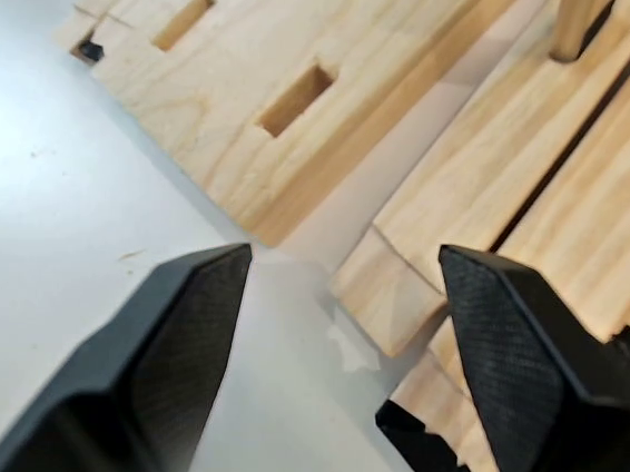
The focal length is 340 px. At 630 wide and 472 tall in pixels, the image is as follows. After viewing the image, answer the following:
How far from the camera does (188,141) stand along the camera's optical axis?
0.15 m

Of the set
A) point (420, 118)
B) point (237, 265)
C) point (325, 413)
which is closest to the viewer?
point (237, 265)

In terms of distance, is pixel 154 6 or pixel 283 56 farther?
pixel 154 6

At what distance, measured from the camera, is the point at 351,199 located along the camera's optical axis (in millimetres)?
142

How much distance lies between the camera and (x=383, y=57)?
0.13m

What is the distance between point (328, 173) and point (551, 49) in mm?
94

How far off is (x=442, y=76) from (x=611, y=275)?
4.02 inches

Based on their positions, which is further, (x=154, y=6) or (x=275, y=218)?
(x=154, y=6)

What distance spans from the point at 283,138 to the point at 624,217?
12.0 centimetres

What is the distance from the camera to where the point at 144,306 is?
0.206 feet

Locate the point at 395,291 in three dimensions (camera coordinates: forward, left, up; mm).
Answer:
(115, -28, -19)

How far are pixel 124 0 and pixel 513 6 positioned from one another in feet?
0.69

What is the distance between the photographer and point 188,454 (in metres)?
0.07

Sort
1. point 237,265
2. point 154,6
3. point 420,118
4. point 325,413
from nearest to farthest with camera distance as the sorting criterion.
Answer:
point 237,265, point 325,413, point 420,118, point 154,6

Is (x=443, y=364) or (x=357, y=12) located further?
(x=357, y=12)

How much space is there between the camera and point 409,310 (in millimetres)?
111

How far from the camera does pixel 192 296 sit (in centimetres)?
6.8

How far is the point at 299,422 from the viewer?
0.12 meters

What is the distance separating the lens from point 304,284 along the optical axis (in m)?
0.14

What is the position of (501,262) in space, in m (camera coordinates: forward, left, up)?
(0.074, -0.042, -0.006)

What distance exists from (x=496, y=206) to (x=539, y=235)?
16mm

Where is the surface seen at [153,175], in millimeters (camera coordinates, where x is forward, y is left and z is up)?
(176, 81, 30)
